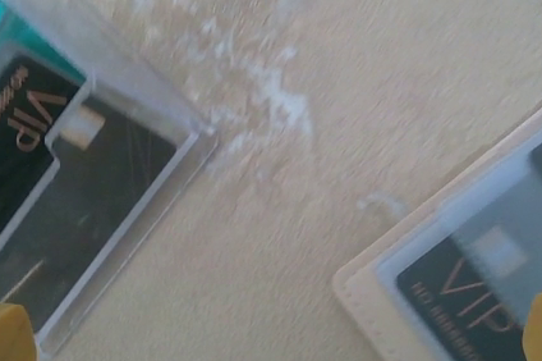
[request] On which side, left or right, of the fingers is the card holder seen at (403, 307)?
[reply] Pretty sure it's right.
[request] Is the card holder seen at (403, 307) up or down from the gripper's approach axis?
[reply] Shift down.
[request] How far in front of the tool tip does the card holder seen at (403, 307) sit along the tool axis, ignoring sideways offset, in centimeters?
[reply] That'd be 3.2 cm.
